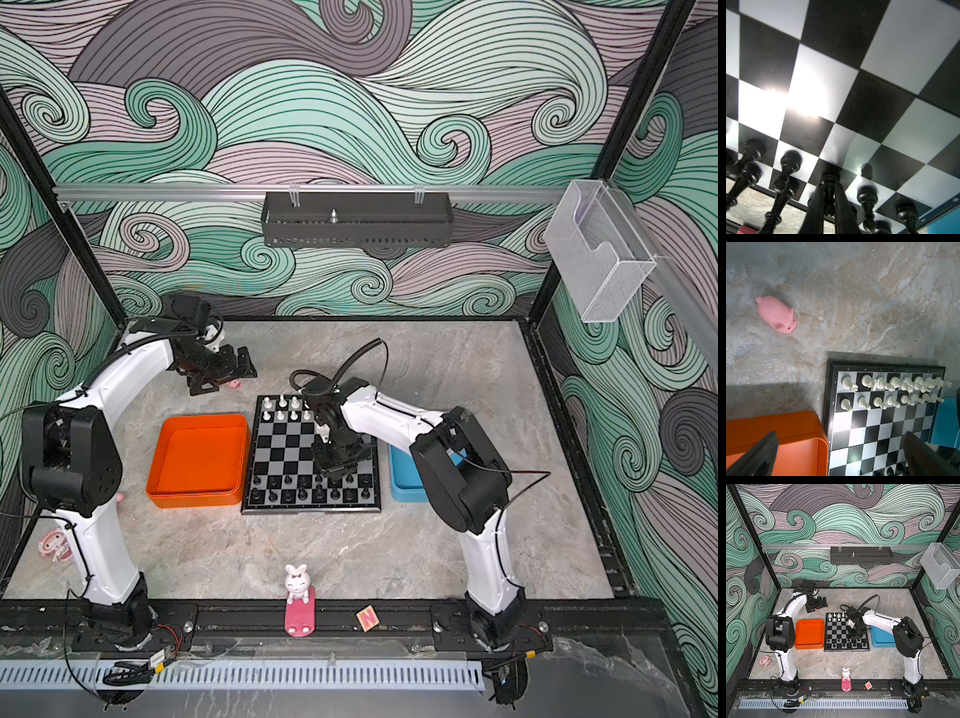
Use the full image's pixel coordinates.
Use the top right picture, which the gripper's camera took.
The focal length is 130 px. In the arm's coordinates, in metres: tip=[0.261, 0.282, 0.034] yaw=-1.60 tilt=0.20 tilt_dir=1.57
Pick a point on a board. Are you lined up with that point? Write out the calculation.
Board: at (768, 50)
Going straight down, the gripper lands at: (829, 178)
Error right in the image: about -0.032 m
Error up in the image: about 0.084 m
Image right, in the arm's axes = (cos(yaw), sin(yaw)) = (cos(-1.60), sin(-1.60)) = (-0.029, -1.000)
Image up, in the arm's axes = (-sin(yaw), cos(yaw)) = (1.000, -0.029)
Move = error right * image right + error up * image up = -0.032 * (-0.029, -1.000) + 0.084 * (1.000, -0.029) = (0.085, 0.030) m
Target = tip + move = (0.261, 0.282) + (0.085, 0.030) = (0.346, 0.312) m
Distance to move = sqrt(0.085^2 + 0.030^2) = 0.090 m
Lined up (within 0.02 m)? 0.090 >= 0.02, so no
